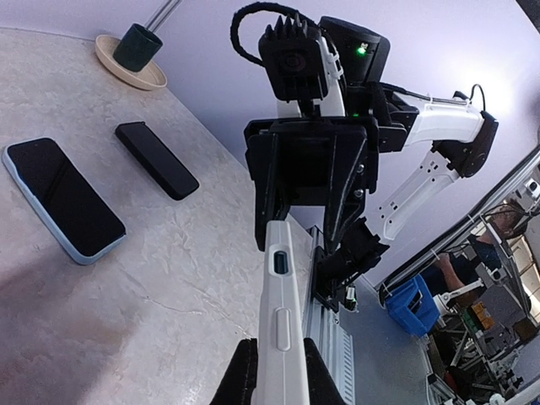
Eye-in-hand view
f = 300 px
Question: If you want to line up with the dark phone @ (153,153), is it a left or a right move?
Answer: left

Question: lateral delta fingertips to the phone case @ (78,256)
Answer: 16.8 centimetres to the left

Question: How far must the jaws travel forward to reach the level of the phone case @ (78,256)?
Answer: approximately 11.4 centimetres

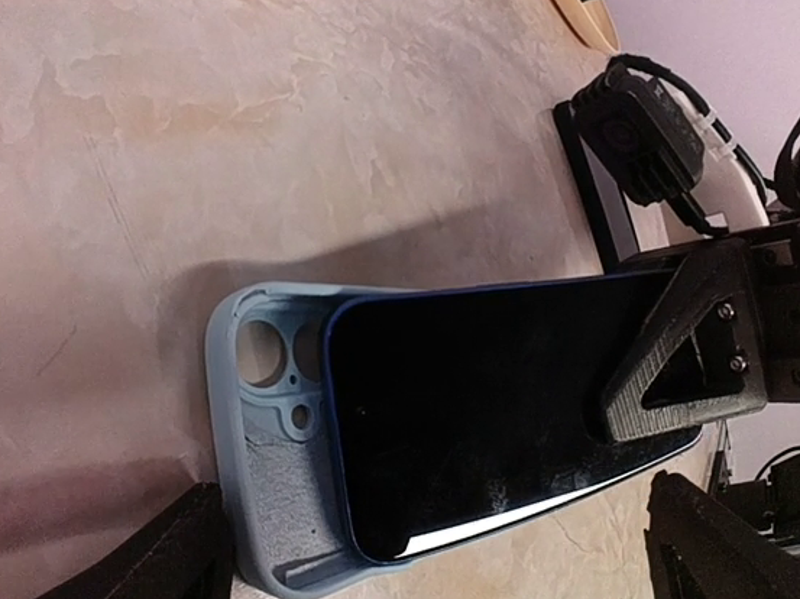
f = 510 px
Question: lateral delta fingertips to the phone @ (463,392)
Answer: 0.7 centimetres to the right

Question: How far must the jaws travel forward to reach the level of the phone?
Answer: approximately 4.0 centimetres

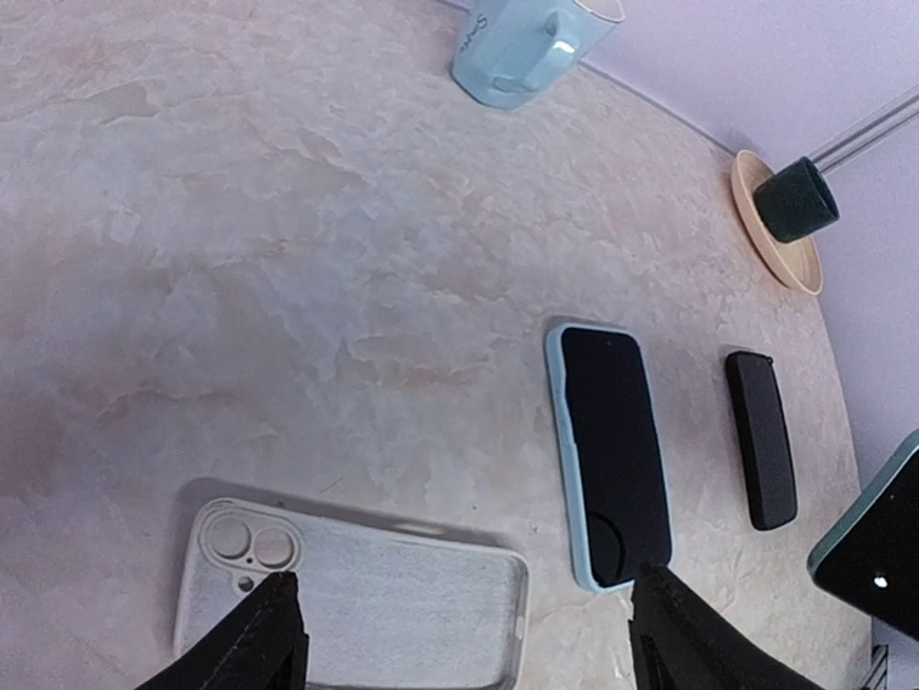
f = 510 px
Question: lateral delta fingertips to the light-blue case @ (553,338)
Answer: 5.1 centimetres to the right

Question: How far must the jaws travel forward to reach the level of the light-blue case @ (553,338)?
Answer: approximately 19.1 centimetres

